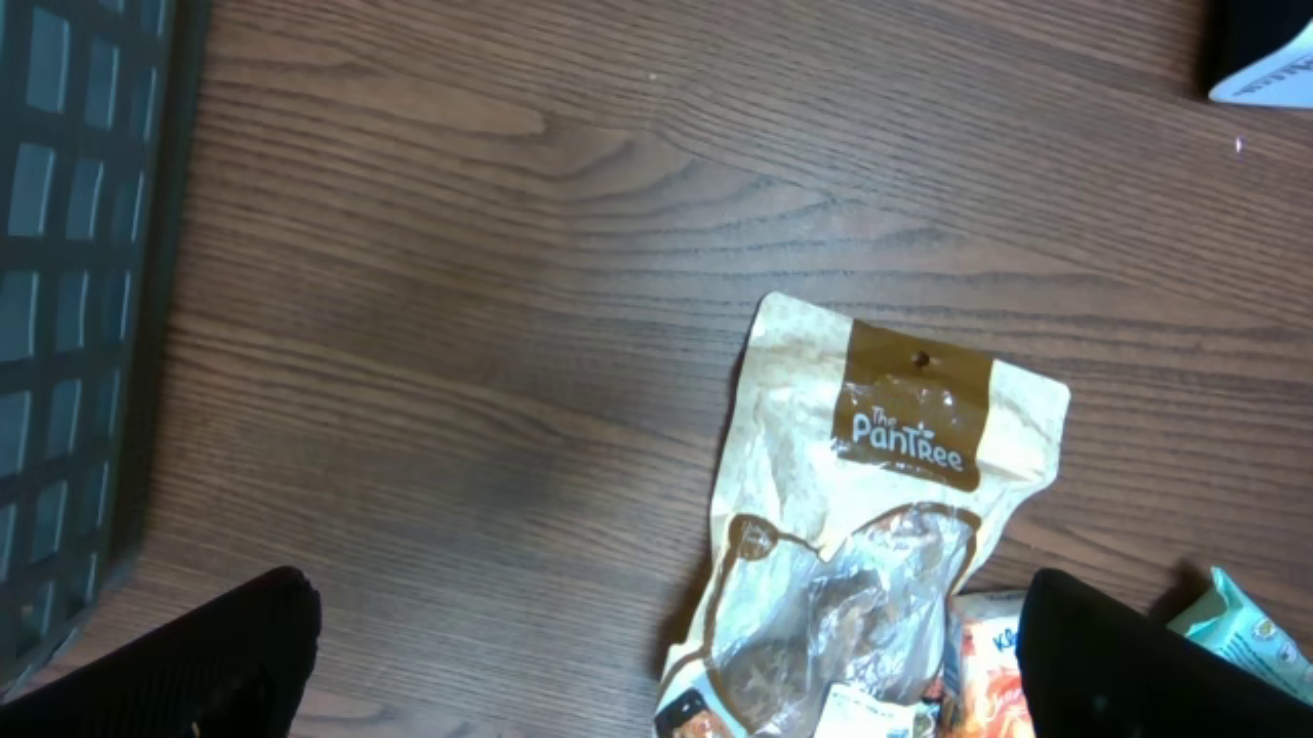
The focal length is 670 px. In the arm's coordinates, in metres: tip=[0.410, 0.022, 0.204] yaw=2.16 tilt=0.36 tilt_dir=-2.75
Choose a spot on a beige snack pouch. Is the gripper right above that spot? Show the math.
Beige snack pouch: at (895, 437)
Spot straight below the gripper: (622, 397)
Gap right in the picture: about 0.118 m
Gap up in the picture: about -0.014 m
Picture right, in the arm's axes = (cos(yaw), sin(yaw)) = (cos(2.16), sin(2.16)) = (-0.556, 0.831)
Picture up, in the arm's axes = (-sin(yaw), cos(yaw)) = (-0.831, -0.556)
Move = gap right * picture right + gap up * picture up = 0.118 * (-0.556, 0.831) + (-0.014) * (-0.831, -0.556) = (-0.054, 0.106) m
Goal = tip + move = (0.410, 0.022) + (-0.054, 0.106) = (0.356, 0.128) m
Distance to move = sqrt((-0.054)^2 + 0.106^2) = 0.119 m
Lined up (within 0.02 m)? 0.119 >= 0.02, so no
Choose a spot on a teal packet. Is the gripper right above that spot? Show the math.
Teal packet: at (1223, 622)
Spot straight below the gripper: (622, 397)
Gap right in the picture: about 0.286 m
Gap up in the picture: about -0.105 m
Picture right, in the arm's axes = (cos(yaw), sin(yaw)) = (cos(2.16), sin(2.16)) = (-0.556, 0.831)
Picture up, in the arm's axes = (-sin(yaw), cos(yaw)) = (-0.831, -0.556)
Move = gap right * picture right + gap up * picture up = 0.286 * (-0.556, 0.831) + (-0.105) * (-0.831, -0.556) = (-0.072, 0.296) m
Goal = tip + move = (0.410, 0.022) + (-0.072, 0.296) = (0.338, 0.318) m
Distance to move = sqrt((-0.072)^2 + 0.296^2) = 0.305 m
Lined up (within 0.02 m)? 0.305 >= 0.02, so no
